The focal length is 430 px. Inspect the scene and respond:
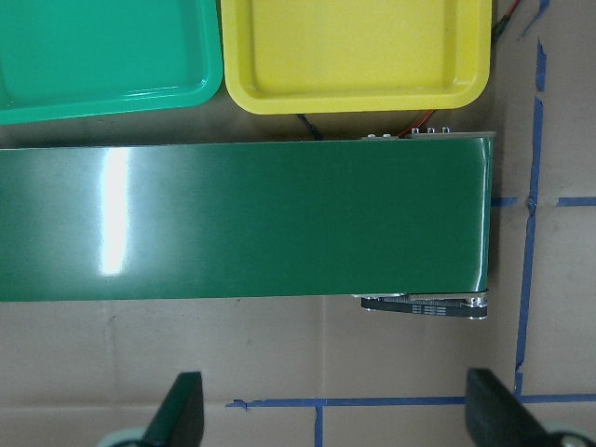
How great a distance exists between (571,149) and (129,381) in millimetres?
573

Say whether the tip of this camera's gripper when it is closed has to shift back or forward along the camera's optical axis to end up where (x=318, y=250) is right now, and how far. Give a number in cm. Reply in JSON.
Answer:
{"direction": "forward", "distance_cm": 25.8}

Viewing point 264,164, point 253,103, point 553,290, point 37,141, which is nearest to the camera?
point 264,164

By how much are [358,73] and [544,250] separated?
11.47 inches

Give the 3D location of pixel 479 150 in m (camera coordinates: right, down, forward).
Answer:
(0.163, -0.065, 0.400)

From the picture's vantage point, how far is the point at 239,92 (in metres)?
0.43

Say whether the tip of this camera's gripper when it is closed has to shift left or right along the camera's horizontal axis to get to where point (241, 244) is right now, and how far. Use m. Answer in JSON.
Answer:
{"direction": "left", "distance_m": 0.071}

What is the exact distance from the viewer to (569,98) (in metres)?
0.47

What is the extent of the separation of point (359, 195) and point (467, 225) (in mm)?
107

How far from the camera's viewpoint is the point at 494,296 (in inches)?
19.70

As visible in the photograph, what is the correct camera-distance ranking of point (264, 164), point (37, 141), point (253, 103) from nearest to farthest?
point (264, 164), point (253, 103), point (37, 141)

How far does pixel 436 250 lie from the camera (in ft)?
1.37

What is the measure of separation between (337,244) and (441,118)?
7.28 inches

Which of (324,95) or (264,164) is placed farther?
(324,95)

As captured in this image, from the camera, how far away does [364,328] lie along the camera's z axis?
50.5cm

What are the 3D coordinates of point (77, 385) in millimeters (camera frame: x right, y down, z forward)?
(-271, 197, 514)

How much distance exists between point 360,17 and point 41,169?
0.35 meters

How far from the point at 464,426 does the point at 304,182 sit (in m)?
0.37

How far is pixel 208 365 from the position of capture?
0.51 meters

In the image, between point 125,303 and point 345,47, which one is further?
point 125,303

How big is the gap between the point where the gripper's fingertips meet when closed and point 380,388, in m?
0.39

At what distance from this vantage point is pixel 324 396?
0.52m

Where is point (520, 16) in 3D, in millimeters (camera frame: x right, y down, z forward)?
(228, -215, 451)

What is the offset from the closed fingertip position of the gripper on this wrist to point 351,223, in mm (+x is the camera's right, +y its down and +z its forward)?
(35, -57, 253)

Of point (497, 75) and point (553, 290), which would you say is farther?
point (553, 290)

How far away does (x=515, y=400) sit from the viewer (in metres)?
0.12

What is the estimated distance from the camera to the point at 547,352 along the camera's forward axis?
51.3 cm
